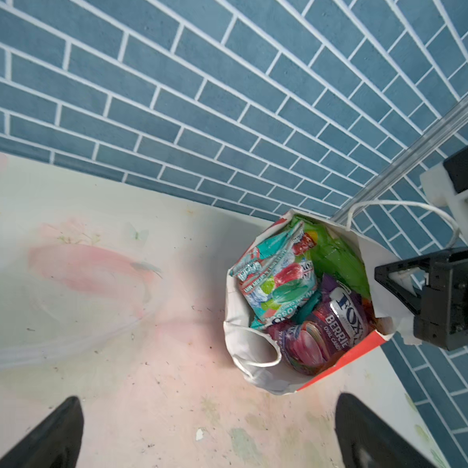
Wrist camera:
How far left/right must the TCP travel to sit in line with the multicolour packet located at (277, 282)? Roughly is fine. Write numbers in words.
Nine centimetres right.
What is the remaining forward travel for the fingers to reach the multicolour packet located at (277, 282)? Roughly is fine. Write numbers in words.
Twenty-three centimetres.
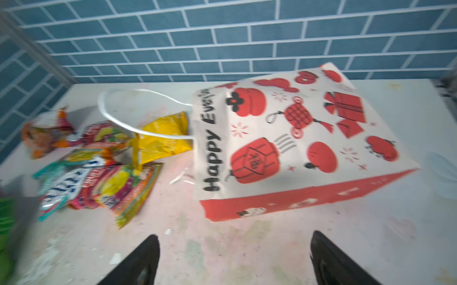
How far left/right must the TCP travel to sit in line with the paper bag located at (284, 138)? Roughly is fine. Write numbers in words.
Seven centimetres right.
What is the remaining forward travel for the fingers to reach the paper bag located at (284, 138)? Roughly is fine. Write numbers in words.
Thirteen centimetres.
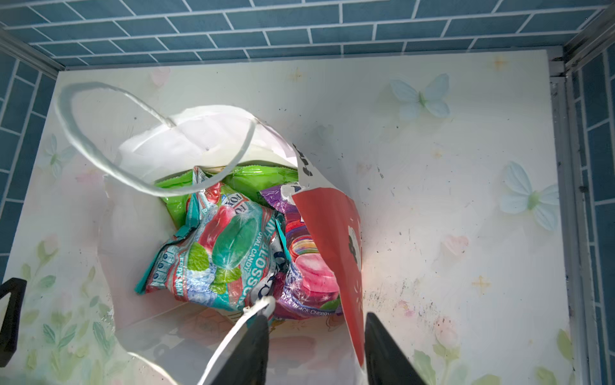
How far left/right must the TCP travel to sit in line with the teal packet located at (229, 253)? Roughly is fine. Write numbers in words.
Seven centimetres left.
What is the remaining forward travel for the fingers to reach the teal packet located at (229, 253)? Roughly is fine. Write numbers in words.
Ten centimetres.
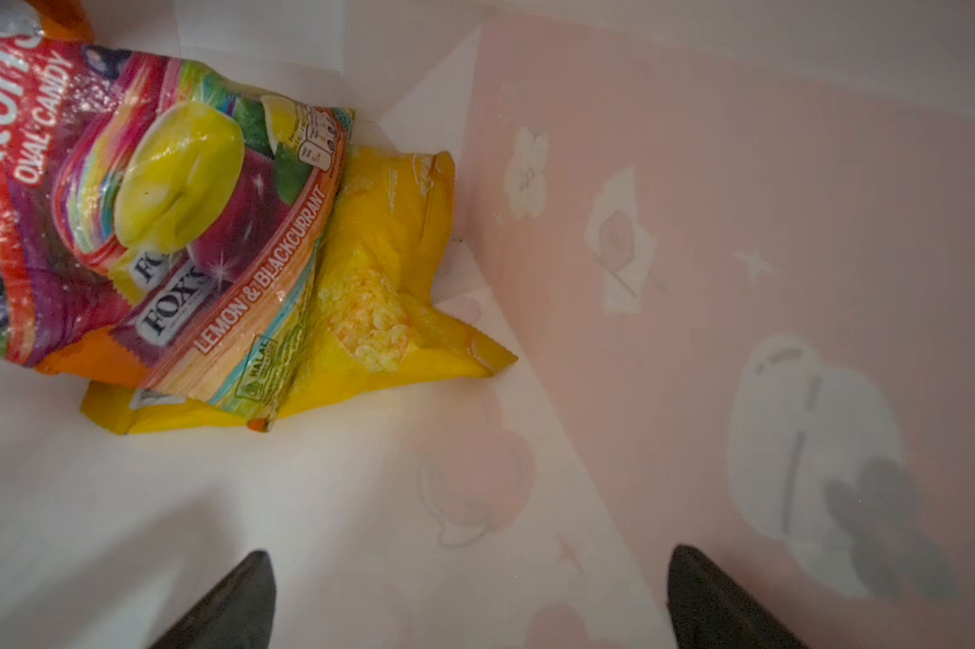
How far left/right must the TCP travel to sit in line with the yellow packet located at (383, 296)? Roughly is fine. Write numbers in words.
Three centimetres left.
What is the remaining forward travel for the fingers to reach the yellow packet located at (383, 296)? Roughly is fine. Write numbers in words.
Nine centimetres.
